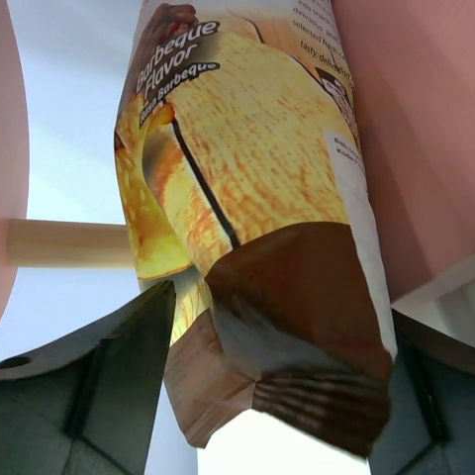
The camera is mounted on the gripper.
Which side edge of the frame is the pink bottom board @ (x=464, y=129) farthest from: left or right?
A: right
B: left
B: left
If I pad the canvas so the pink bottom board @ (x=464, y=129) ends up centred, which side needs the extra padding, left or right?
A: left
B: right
B: right
